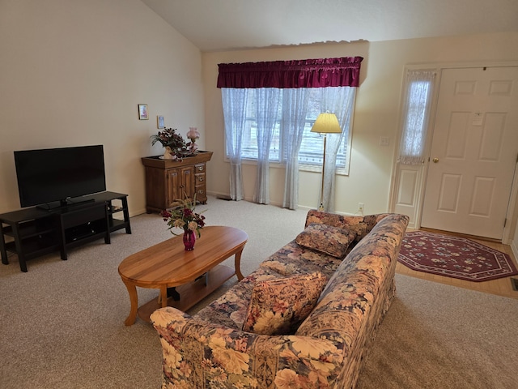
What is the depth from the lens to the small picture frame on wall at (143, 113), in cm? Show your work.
Edges: (142, 104), (143, 120)
Actual size parallel to the image plane ≈ 23.5 cm
Size in pixels = √((143 − 142)² + (120 − 104)²) = 16 px
Focal length ≈ 330 px
Depth = focal length × actual size / size in pixels = 330 × 23.5 / 16 = 484.7 cm
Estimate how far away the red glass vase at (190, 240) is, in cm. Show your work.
Edges: (189, 229), (189, 251)
Actual size parallel to the image plane ≈ 17.3 cm
Size in pixels = 251 − 229 = 22 px
Depth = focal length × actual size / size in pixels = 330 × 17.3 / 22 = 259.5 cm
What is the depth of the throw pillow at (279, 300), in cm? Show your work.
Edges: (242, 330), (326, 276)
Actual size parallel to the image plane ≈ 42.7 cm
Size in pixels = √((326 − 242)² + (330 − 276)²) = 100 px
Depth = focal length × actual size / size in pixels = 330 × 42.7 / 100 = 140.9 cm
